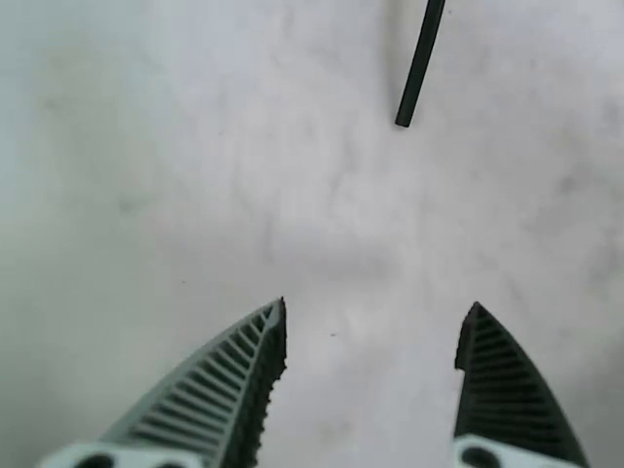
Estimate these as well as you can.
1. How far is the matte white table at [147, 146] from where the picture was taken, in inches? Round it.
Approximately 6 in.
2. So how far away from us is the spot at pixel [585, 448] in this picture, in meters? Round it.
Approximately 0.15 m.
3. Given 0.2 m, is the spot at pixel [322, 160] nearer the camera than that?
Yes.
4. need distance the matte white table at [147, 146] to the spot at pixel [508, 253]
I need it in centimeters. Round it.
Approximately 13 cm.
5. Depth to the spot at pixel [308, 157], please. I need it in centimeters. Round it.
Approximately 16 cm.
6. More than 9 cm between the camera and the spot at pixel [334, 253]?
Yes.
